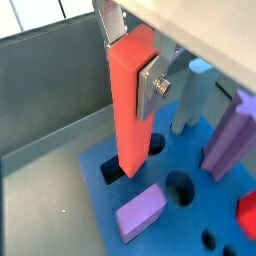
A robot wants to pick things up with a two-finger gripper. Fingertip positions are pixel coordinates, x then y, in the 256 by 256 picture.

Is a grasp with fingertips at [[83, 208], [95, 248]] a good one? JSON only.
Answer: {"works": false, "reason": "misses"}

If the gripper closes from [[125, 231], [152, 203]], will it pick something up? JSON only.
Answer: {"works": false, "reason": "too_narrow"}

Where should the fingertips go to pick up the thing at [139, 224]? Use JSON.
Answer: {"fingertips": [[130, 196], [148, 240]]}

